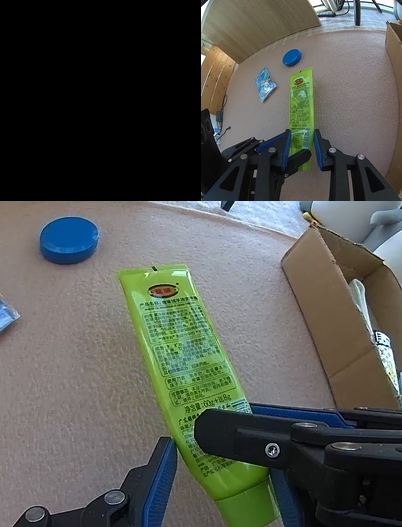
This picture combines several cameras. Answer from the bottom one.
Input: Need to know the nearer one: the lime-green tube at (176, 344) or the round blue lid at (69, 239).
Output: The lime-green tube
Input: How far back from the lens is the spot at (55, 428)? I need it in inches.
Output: About 5.3 in
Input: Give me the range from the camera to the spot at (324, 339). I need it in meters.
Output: About 0.236 m
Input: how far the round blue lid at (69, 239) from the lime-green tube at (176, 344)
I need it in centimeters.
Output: About 13.5 cm
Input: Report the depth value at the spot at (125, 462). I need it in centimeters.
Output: About 14.3 cm
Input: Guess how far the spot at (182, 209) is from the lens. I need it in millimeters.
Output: About 270 mm
